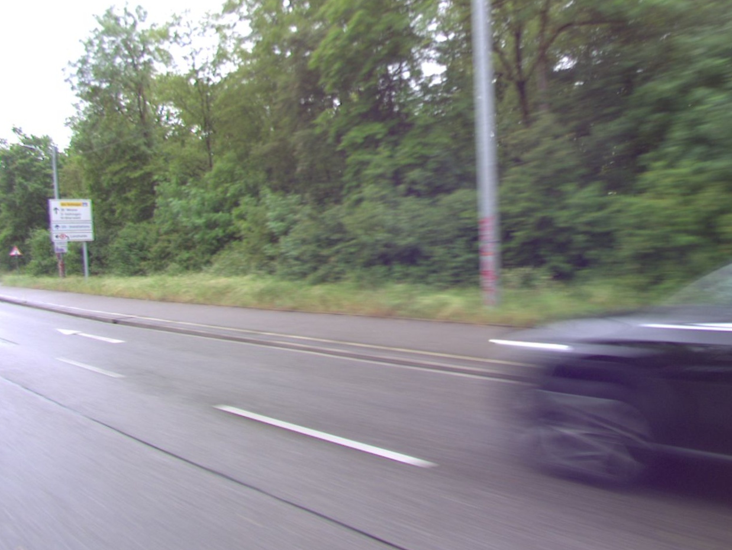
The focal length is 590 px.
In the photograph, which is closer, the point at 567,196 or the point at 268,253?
the point at 567,196

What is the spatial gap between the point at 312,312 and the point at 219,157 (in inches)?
822

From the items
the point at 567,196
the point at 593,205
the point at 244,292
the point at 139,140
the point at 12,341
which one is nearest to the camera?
the point at 593,205

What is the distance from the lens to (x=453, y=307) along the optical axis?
12362 mm

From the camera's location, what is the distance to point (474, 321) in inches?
462

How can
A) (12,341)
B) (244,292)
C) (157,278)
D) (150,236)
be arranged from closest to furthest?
(12,341) < (244,292) < (157,278) < (150,236)

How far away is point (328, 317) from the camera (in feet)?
47.2

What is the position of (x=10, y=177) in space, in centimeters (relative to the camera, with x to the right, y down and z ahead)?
(-4109, -1112, 7380)

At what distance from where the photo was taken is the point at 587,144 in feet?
45.3

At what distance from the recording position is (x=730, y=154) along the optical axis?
10304 mm

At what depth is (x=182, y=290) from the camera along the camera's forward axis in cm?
2267

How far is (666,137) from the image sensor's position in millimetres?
13695

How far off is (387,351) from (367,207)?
34.2 ft

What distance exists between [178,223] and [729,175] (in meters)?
26.9

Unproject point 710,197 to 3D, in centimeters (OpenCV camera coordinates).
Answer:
(634, -139, 1026)

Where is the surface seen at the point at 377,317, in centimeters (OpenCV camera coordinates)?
(29, 95, 1370)

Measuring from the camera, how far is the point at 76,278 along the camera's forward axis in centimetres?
3787

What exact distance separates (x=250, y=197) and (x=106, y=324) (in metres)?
11.9

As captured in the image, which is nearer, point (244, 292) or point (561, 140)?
point (561, 140)

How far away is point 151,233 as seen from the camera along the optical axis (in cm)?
3233

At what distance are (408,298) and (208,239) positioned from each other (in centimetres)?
1692

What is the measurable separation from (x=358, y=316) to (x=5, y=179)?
72.7m

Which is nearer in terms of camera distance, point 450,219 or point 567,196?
point 567,196
